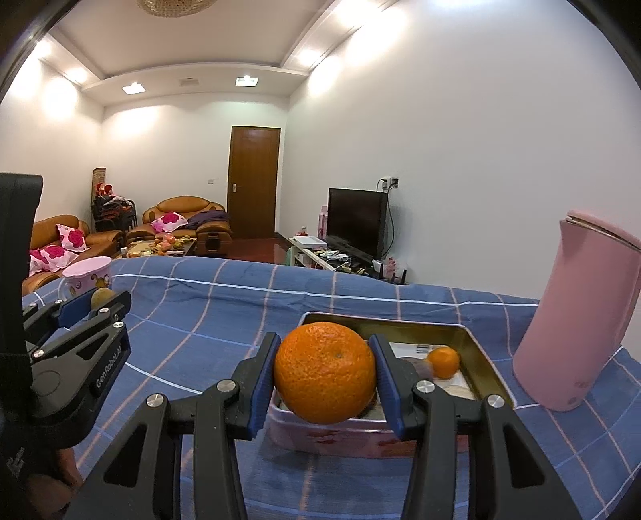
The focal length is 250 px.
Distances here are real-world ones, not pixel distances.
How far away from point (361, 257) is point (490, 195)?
3.112 ft

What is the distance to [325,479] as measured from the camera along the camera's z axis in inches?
5.18

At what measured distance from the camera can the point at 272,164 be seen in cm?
403.9

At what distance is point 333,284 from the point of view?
1.125ft

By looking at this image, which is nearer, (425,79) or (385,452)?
(385,452)

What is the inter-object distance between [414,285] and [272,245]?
12.680ft

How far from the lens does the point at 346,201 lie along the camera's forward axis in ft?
6.136

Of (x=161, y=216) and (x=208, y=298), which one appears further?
(x=161, y=216)

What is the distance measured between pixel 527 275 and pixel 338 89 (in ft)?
8.298

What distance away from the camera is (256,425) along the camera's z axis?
0.064 meters

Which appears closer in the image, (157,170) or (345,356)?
(345,356)

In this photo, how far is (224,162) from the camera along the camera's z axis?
367.6 centimetres

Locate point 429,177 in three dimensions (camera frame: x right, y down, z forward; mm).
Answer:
(626, -578, 1275)

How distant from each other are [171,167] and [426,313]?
4436 millimetres

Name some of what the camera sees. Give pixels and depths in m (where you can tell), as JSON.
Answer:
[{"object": "tall pink flask", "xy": [581, 315]}, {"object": "pink tin box", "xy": [351, 434], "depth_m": 0.141}]

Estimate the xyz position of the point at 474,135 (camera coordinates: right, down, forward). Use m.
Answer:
(0.770, -0.716, 0.929)

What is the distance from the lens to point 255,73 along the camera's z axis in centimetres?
267.1

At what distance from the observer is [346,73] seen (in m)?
1.913
